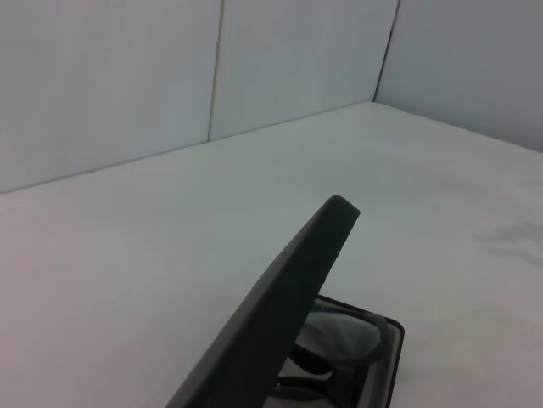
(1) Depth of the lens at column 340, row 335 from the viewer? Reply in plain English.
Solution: It's about 0.281 m away.
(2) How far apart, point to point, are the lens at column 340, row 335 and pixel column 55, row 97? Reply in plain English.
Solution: I'd say 0.255 m.
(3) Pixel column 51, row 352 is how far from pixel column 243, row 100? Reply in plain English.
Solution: That's roughly 0.367 m.
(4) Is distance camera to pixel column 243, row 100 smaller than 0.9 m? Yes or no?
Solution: Yes.
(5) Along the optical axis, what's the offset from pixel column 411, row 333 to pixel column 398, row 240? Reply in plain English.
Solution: Pixel column 398, row 240 is farther by 0.105 m.
